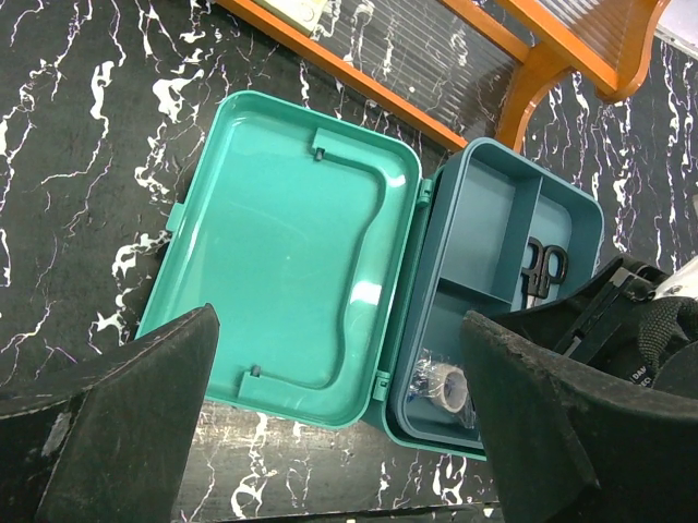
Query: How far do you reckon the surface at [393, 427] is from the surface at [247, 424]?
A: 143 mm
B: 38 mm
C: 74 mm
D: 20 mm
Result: A: 143 mm
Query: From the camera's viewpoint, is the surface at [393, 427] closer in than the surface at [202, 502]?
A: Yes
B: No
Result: A: Yes
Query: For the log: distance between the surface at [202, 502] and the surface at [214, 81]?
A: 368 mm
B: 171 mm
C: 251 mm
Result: A: 368 mm
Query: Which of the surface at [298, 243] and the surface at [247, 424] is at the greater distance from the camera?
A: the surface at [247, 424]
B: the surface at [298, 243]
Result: A: the surface at [247, 424]
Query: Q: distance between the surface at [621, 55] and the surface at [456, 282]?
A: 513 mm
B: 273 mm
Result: B: 273 mm
